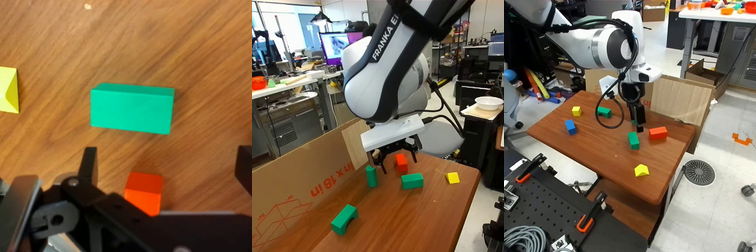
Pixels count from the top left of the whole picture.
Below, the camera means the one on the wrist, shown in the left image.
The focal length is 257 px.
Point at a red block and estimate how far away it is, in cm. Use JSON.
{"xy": [144, 192], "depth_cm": 21.2}
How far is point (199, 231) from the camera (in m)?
0.086
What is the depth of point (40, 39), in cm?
22.3
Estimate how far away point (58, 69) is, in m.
0.229
